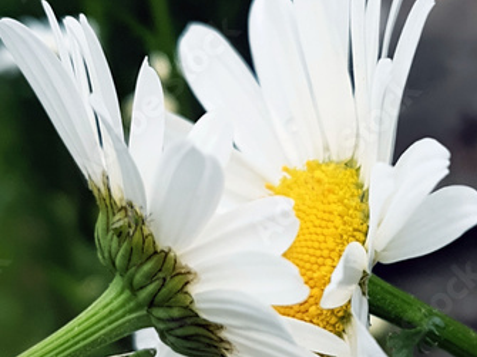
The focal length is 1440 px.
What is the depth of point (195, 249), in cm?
14.3
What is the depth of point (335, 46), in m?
0.161
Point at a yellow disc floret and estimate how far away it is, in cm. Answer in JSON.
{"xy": [323, 232], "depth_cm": 15.1}
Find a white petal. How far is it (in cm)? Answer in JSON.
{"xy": [322, 50], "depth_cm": 16.2}
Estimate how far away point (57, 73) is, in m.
0.145
